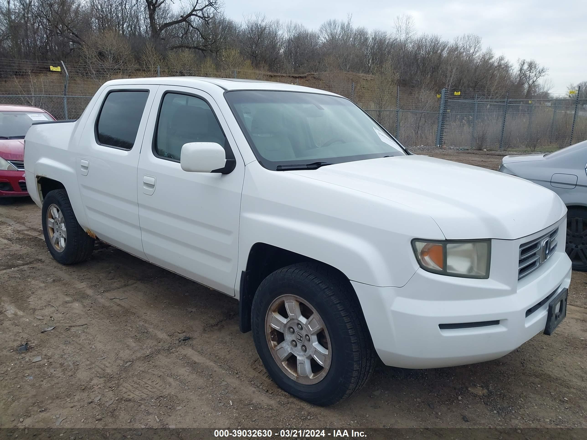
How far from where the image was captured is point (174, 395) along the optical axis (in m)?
2.75

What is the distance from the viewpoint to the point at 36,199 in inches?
199

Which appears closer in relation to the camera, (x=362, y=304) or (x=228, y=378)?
(x=362, y=304)

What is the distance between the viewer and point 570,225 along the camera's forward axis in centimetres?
491

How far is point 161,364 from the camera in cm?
308

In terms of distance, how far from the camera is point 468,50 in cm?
4391

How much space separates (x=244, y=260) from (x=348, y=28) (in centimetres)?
4801

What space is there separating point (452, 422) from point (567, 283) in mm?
1126

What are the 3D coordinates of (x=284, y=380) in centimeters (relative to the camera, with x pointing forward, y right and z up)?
(272, -6, -97)

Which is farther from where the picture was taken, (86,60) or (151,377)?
(86,60)

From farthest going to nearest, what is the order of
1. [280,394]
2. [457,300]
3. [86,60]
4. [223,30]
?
[223,30], [86,60], [280,394], [457,300]

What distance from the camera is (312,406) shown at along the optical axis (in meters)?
2.63

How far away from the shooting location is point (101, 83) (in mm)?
20281

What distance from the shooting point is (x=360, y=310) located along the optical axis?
2.38 metres

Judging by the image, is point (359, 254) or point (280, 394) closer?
point (359, 254)

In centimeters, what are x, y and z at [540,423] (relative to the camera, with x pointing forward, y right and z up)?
(254, 139, -114)

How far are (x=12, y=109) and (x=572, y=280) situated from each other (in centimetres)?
991

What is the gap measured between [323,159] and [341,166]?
179 mm

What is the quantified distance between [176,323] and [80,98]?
15.1m

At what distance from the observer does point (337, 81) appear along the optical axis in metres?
32.8

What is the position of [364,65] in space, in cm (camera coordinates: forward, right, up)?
(4356, 686, 1488)

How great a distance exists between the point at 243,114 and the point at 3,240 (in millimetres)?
4512

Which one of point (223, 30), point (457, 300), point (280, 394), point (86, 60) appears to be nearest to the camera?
point (457, 300)
